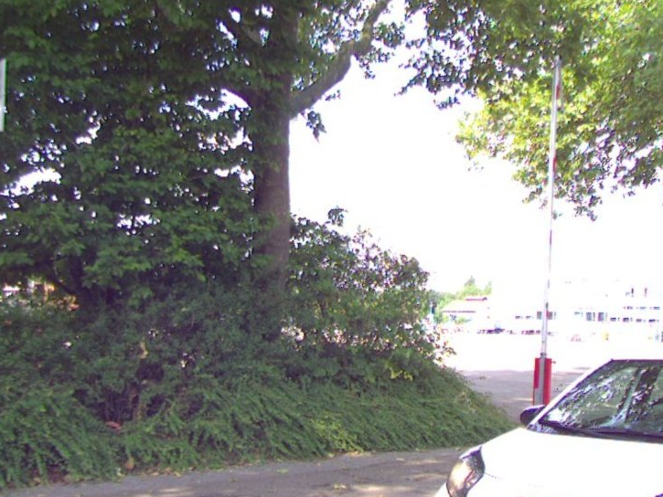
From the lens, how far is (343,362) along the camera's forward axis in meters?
10.6

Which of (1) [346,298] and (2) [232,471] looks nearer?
(2) [232,471]

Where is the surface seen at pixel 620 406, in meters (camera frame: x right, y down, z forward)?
(1.86, 0.99, 5.96)

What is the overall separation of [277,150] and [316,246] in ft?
4.19

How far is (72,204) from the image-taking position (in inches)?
327

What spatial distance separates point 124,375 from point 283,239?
3053 mm

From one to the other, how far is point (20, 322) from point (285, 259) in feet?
10.9

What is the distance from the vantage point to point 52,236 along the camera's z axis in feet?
28.0

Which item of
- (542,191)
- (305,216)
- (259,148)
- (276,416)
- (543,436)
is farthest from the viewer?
(542,191)

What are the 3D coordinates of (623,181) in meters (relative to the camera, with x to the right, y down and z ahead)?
(9.21, -2.00, 30.14)

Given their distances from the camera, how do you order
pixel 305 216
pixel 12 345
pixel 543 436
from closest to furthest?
pixel 543 436 < pixel 12 345 < pixel 305 216

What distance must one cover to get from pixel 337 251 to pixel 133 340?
11.2 feet

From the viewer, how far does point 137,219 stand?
8.76 meters

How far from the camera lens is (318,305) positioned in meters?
10.4

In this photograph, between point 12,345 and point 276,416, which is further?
point 276,416

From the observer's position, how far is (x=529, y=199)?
96.3 feet

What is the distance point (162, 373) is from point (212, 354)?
1.77 ft

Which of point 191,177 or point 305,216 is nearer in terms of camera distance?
point 191,177

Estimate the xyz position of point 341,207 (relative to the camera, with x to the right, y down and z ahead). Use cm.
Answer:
(10, -47, 1149)

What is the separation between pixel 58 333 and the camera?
8.84 m

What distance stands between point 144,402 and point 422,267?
15.1 feet

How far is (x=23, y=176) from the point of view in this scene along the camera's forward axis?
9.99 m

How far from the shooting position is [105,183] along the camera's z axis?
854 cm
